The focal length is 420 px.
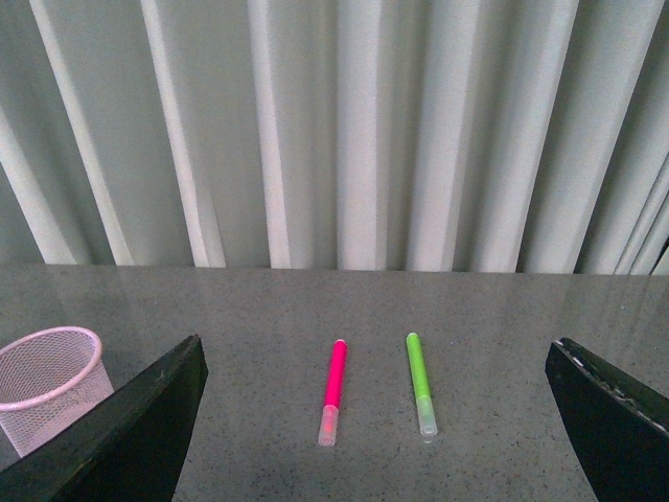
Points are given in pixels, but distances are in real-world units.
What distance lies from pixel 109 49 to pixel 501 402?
24.45 inches

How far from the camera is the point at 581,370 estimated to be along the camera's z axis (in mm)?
85

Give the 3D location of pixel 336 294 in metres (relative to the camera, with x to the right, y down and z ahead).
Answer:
(0.001, 0.055, 0.597)

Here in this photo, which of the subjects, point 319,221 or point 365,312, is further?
point 319,221

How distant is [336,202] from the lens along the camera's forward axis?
0.641 metres

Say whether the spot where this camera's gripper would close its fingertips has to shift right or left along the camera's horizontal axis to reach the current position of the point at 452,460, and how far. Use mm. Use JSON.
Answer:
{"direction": "right", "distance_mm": 95}

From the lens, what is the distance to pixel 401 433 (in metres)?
0.389

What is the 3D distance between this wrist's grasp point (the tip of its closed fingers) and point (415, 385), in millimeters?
355

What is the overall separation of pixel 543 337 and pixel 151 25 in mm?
594

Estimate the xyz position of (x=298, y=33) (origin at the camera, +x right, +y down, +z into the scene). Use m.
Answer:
(-0.045, -0.272, 0.506)

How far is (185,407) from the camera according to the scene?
89 mm

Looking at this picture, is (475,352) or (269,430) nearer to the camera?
(269,430)

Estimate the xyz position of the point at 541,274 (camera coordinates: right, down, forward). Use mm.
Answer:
(317, 28, 635)

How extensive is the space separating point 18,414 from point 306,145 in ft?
1.428

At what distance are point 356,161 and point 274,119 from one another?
124 millimetres

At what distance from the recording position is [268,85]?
50.9 centimetres

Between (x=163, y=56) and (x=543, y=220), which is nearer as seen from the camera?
(x=163, y=56)

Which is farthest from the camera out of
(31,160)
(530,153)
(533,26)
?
(31,160)

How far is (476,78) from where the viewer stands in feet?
1.654

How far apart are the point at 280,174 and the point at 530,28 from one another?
35.4 cm

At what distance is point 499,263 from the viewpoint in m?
0.642

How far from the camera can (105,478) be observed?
0.213 ft

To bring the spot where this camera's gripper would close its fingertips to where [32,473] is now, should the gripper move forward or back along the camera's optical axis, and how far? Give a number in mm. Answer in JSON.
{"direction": "back", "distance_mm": 40}

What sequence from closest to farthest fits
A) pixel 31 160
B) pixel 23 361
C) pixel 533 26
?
pixel 23 361 → pixel 533 26 → pixel 31 160

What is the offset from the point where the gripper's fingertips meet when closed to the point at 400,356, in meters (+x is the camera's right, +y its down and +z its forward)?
(0.068, 0.093, 0.380)

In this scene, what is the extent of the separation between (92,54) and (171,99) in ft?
0.367

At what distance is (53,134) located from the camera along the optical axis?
0.603 metres
